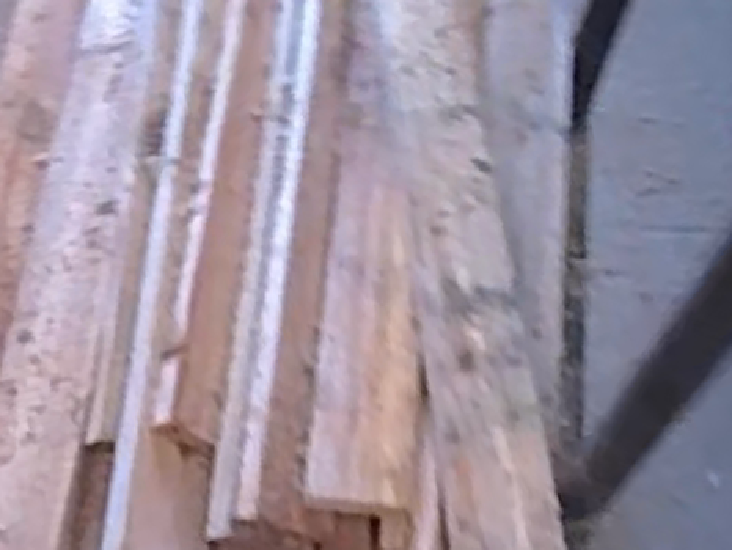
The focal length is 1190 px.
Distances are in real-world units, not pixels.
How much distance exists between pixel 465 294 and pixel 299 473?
0.152m

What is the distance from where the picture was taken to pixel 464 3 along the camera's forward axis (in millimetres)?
860

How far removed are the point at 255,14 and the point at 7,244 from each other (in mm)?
238

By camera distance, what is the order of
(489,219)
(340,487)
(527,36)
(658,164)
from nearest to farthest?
(340,487)
(489,219)
(527,36)
(658,164)

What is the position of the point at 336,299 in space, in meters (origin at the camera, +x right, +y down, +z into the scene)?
(-0.018, 0.016, 0.757)

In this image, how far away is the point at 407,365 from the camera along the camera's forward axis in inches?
28.91

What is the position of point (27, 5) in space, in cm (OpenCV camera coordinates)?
(-26.3, -20.9, 94.0)

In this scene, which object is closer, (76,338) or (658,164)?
(76,338)

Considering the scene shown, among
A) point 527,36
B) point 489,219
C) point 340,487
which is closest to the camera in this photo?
point 340,487

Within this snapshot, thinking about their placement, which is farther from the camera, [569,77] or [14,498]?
[569,77]

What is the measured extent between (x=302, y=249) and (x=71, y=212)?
16.5cm

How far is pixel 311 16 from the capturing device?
850 millimetres

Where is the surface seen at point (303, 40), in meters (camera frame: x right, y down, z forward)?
(-0.043, -0.165, 0.845)

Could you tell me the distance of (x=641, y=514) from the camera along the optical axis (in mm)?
1023

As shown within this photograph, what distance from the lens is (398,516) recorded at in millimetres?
697

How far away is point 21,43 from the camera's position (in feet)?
3.027

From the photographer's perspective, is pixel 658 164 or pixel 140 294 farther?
pixel 658 164

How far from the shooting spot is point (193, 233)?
76.5 centimetres

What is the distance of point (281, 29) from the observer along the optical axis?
86.1 centimetres

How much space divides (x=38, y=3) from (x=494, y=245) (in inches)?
16.72

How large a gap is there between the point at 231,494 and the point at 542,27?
1.372 feet

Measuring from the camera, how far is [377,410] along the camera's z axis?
2.354 ft

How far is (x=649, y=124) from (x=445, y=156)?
0.535m
